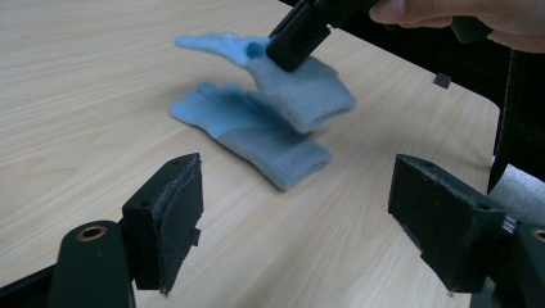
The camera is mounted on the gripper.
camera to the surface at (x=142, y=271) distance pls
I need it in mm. 69 mm
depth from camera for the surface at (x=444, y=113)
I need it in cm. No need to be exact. 33 cm
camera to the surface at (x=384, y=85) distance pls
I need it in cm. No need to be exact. 36 cm
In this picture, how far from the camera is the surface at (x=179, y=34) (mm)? 337 mm
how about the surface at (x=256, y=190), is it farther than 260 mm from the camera No
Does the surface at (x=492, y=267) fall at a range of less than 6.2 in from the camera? Yes
